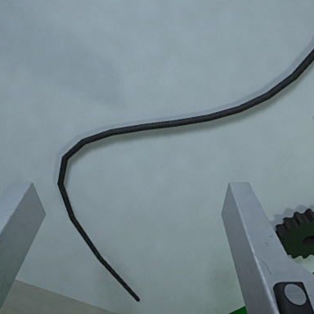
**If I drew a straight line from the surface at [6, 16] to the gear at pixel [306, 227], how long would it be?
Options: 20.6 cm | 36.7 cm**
20.6 cm

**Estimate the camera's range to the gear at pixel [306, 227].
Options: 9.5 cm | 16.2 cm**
16.2 cm

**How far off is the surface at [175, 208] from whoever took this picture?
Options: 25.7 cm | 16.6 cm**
16.6 cm

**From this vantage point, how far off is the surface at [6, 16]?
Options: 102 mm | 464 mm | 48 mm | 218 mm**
102 mm

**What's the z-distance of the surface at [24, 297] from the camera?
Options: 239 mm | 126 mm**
239 mm

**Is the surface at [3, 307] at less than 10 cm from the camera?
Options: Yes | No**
No

